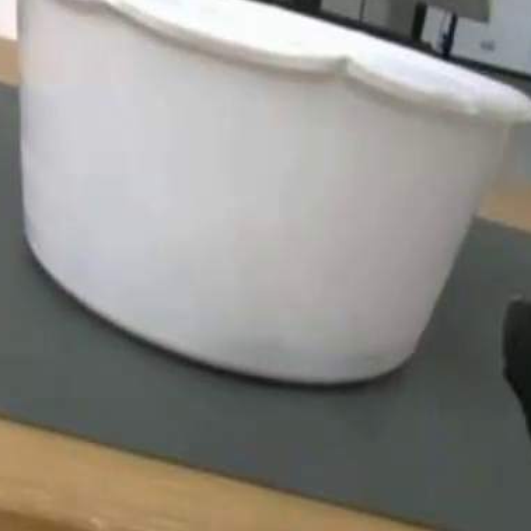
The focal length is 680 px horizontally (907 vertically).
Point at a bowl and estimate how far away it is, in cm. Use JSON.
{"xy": [247, 208], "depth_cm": 22.8}
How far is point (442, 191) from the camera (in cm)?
24.2
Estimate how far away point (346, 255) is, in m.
0.24
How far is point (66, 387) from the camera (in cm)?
23.9
